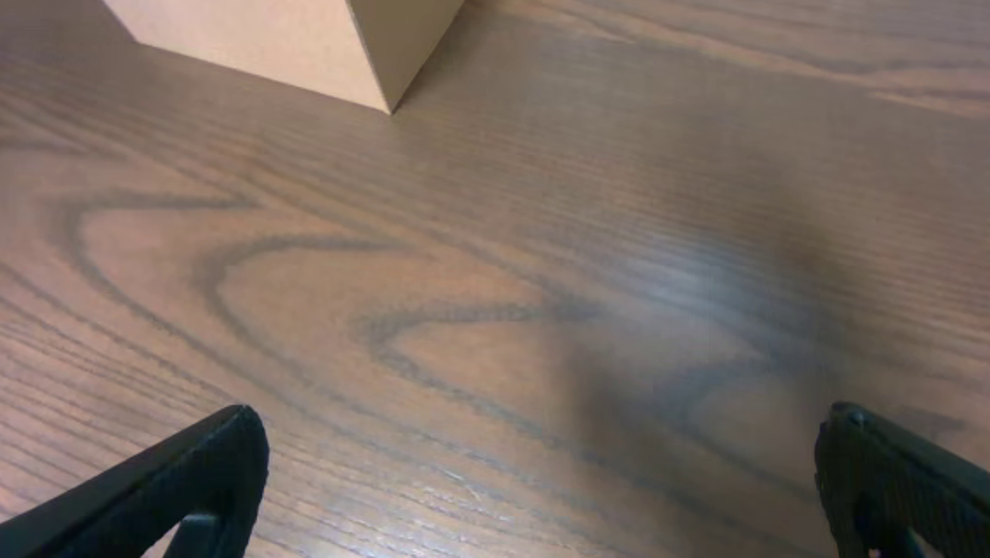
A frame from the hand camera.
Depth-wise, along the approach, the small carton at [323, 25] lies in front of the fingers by 23 centimeters.
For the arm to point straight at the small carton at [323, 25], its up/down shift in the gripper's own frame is 5 centimeters up.
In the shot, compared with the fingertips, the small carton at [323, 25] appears higher.
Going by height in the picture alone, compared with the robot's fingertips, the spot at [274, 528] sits lower.
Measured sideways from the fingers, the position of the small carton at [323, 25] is 11 centimeters left.
